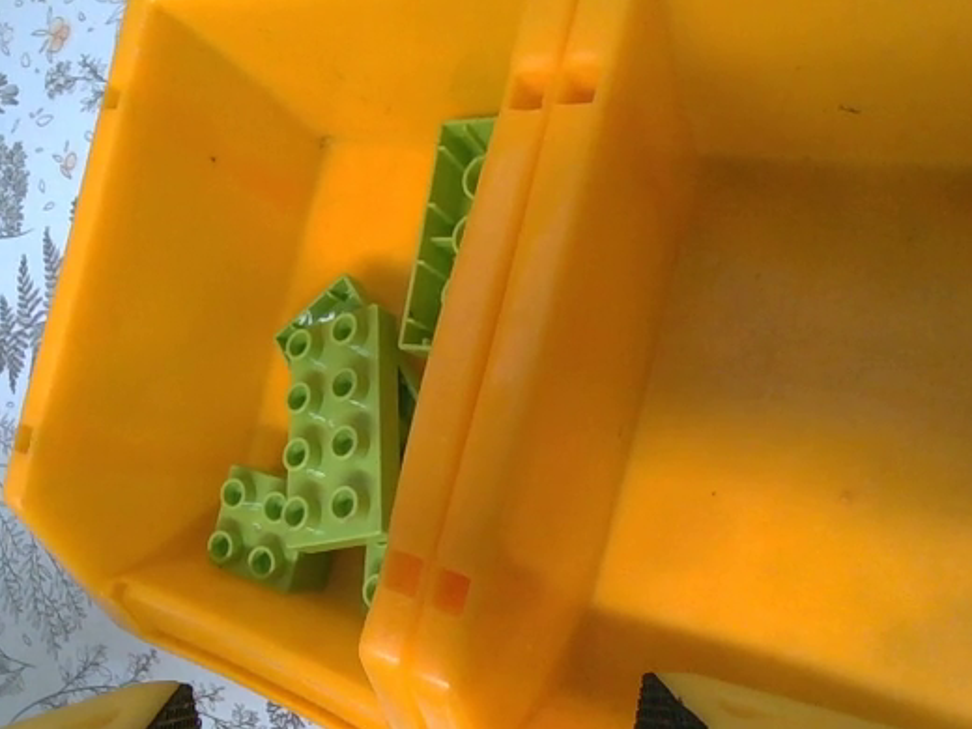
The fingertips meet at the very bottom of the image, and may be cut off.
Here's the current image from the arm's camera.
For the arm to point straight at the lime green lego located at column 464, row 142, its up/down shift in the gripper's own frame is 5.9 cm up.
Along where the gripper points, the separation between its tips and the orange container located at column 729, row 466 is 8.5 cm.
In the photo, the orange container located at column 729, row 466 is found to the right of the gripper.
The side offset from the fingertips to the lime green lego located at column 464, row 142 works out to 1.5 cm to the right.
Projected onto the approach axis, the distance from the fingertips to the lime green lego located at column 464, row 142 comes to 14.4 cm.
